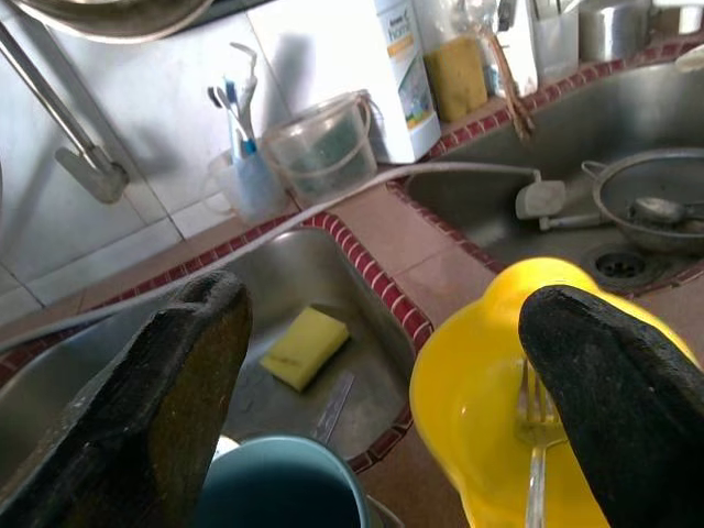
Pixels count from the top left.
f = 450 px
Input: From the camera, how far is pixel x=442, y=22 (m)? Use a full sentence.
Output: Pixel x=442, y=22 sits 0.518 meters from the camera.
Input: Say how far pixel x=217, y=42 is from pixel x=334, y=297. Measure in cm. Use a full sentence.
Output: The straight-line distance between pixel x=217, y=42 and pixel x=334, y=297 is 32.1 centimeters.
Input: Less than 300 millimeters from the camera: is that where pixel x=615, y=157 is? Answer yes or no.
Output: no
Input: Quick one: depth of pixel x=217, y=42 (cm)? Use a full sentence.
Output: From the lens, pixel x=217, y=42 is about 48.7 centimeters away.
